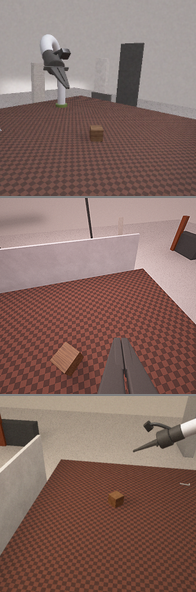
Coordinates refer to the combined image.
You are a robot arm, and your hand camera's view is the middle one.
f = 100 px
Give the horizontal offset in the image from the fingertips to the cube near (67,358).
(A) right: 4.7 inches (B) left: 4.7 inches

B

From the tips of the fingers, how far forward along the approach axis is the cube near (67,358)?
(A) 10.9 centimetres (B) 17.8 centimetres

A

